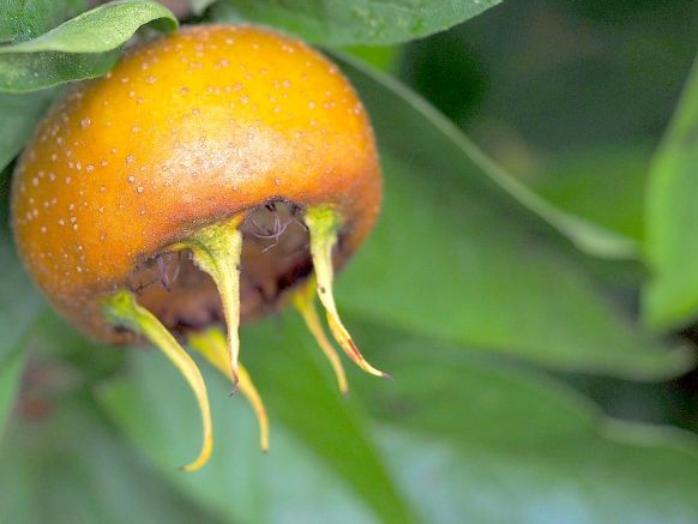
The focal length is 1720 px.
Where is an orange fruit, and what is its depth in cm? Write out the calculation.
Location: (199, 194)
Edges: (34, 277), (365, 112)
Span in the image = √((365 - 34)² + (277 - 112)²) = 370 px
Actual span ≈ 3.5 cm
Distance from the camera = focal length · actual span / span in the image = 1720 · 3.5 / 370 = 16.3 cm
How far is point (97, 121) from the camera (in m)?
0.16
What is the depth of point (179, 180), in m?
0.16
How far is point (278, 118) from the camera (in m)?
0.16
